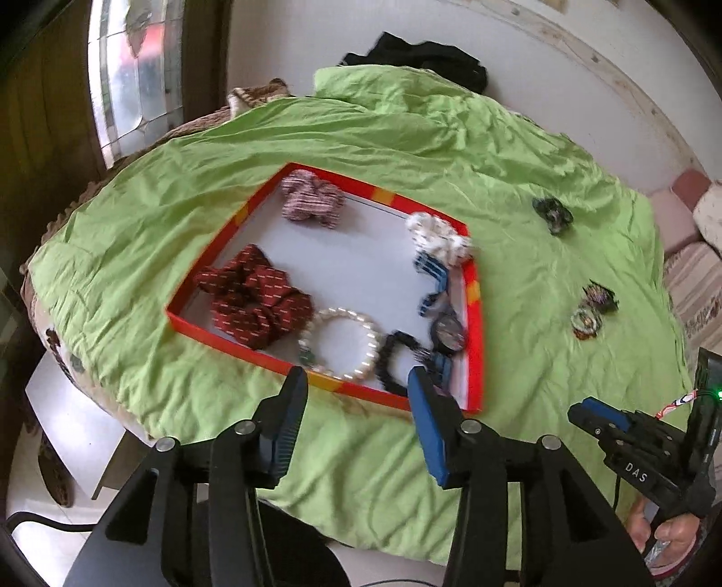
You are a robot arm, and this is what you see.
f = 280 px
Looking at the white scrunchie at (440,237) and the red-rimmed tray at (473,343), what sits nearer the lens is the red-rimmed tray.
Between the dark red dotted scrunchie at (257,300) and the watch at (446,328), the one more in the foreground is the dark red dotted scrunchie.
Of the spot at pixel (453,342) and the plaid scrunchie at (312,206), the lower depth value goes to the spot at pixel (453,342).
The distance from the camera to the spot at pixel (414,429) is 19.5cm.
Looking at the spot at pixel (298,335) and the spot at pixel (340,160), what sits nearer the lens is the spot at pixel (298,335).
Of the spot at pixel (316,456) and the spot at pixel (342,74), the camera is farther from the spot at pixel (342,74).
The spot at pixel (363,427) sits 18.7cm from the camera.
